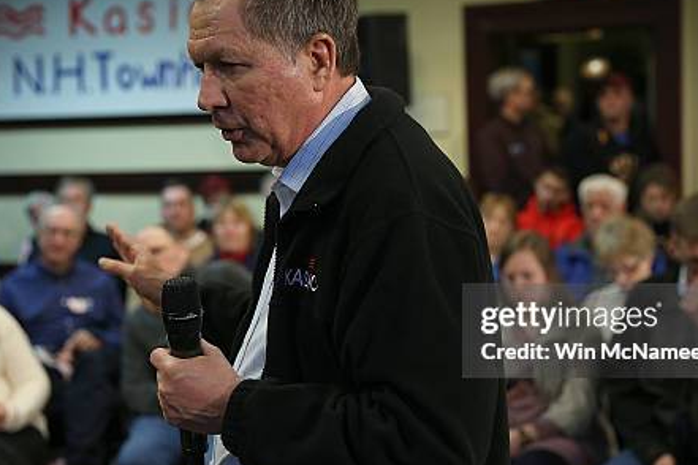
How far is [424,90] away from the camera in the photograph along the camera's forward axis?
597 cm

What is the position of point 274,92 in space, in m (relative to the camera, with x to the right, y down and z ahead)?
(-0.08, -0.15, 1.23)

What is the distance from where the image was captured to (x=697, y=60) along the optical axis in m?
5.48

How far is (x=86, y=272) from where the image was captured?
14.8 feet

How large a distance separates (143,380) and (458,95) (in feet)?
9.12

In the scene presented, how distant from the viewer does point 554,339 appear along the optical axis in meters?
3.19

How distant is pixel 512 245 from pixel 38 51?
158 inches

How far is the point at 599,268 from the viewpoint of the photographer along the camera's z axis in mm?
3863

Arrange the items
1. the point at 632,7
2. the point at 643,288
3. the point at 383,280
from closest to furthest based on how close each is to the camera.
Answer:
the point at 383,280 → the point at 643,288 → the point at 632,7

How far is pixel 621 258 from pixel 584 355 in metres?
0.52

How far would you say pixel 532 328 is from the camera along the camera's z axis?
310 centimetres

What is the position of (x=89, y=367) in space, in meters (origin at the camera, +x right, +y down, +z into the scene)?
(-0.89, 0.46, 4.05)

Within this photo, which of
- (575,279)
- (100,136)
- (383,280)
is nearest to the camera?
(383,280)

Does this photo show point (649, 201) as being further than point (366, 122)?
Yes

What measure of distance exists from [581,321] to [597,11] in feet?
9.26

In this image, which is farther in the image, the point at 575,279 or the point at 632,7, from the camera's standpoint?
the point at 632,7

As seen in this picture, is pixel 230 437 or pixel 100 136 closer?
pixel 230 437

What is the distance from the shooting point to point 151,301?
1.63m

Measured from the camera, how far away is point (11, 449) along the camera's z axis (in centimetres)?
334

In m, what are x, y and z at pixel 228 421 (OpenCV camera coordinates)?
(-0.12, 0.19, 1.20)

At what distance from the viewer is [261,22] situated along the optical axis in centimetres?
122

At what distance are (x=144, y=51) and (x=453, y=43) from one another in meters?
1.72

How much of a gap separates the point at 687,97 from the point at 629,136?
0.34 metres
